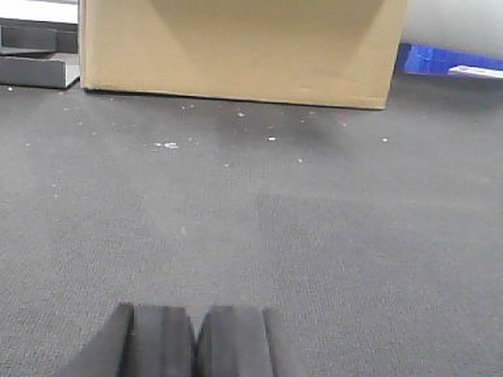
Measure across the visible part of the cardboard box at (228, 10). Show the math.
Real span ≈ 43.6 cm
Opposite edges: (81, 3), (403, 19)
Apparent span = √((403 - 81)² + (19 - 3)²) = 322 px
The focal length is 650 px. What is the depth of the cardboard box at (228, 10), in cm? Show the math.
Distance = focal length · real span / apparent span = 650 · 43.6 / 322 = 88.0 cm
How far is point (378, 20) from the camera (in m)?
0.899
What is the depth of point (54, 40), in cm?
104.5
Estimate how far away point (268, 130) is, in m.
0.794
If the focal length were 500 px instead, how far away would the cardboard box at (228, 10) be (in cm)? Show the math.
Distance = focal length · real span / apparent span = 500 · 43.6 / 322 = 67.7 cm
